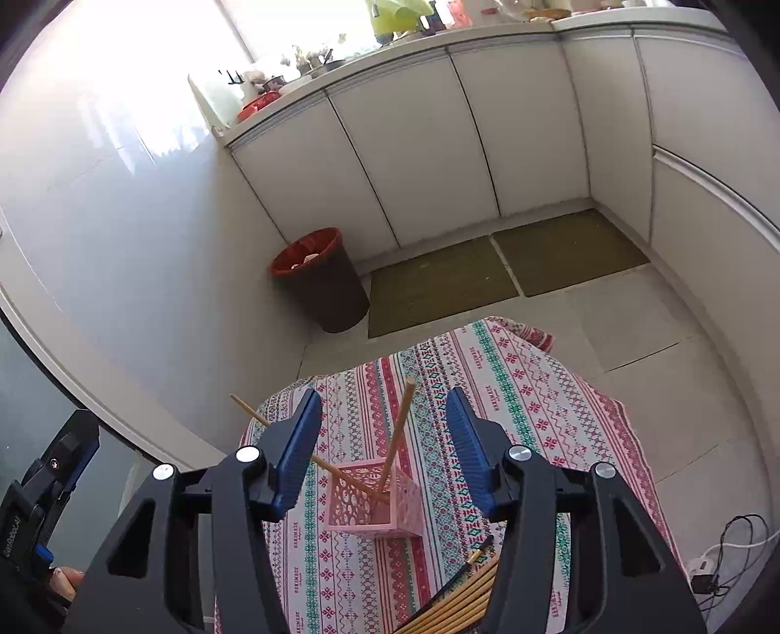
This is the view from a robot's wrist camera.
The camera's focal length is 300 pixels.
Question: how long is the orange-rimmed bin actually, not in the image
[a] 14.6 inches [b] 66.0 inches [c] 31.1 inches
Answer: a

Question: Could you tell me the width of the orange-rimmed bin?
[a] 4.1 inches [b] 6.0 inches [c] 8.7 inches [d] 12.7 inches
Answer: c

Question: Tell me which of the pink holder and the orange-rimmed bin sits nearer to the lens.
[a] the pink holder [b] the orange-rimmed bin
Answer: a

